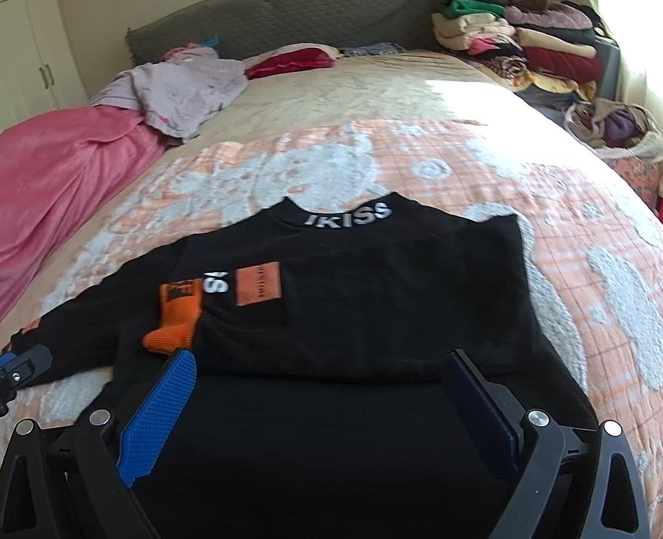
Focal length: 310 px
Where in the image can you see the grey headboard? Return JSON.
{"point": [281, 12]}
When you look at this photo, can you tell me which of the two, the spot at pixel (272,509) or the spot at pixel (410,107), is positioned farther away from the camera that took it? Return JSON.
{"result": "spot at pixel (410,107)"}
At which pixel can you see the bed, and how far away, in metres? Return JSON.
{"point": [361, 87], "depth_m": 0.830}
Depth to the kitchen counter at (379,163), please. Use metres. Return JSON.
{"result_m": null}
